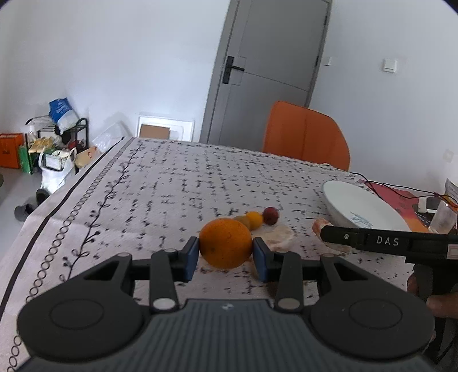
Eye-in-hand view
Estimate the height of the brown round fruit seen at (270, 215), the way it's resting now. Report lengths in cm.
2 cm.
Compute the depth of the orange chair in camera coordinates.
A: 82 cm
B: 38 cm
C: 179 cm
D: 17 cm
A: 82 cm
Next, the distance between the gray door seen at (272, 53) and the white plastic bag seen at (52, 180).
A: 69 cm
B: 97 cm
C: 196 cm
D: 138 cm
C: 196 cm
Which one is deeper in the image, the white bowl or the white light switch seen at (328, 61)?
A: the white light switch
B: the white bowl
A: the white light switch
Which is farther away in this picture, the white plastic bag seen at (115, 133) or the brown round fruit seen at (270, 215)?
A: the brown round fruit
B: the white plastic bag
B: the white plastic bag
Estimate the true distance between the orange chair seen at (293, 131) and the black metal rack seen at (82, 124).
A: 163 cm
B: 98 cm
A: 163 cm
